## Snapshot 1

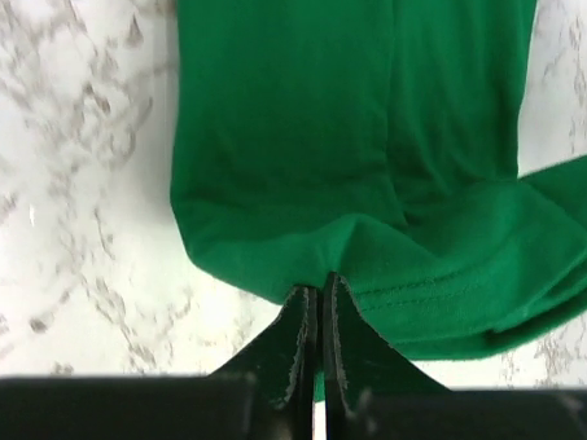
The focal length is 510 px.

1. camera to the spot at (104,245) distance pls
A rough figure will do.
23 centimeters
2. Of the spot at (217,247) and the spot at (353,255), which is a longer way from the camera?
The spot at (217,247)
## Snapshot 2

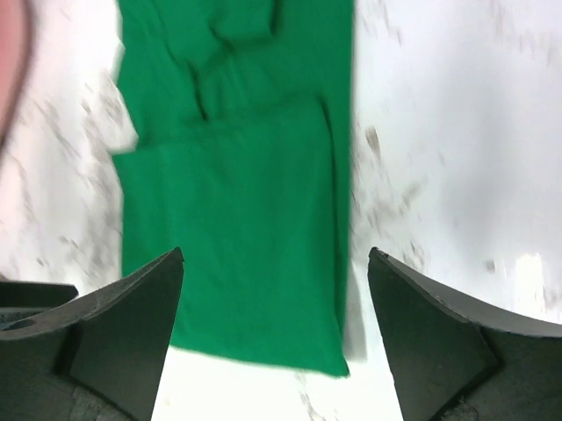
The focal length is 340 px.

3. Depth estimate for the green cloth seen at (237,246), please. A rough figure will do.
25 centimeters
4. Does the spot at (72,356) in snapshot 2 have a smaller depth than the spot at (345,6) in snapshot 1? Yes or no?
Yes
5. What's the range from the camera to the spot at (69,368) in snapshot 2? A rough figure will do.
7 centimeters
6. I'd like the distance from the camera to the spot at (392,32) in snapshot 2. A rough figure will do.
20 centimeters
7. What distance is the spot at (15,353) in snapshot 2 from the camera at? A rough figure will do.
6 centimeters
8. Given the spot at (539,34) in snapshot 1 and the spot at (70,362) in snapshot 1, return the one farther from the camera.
The spot at (539,34) in snapshot 1
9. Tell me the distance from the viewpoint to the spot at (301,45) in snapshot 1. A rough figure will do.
23 centimeters
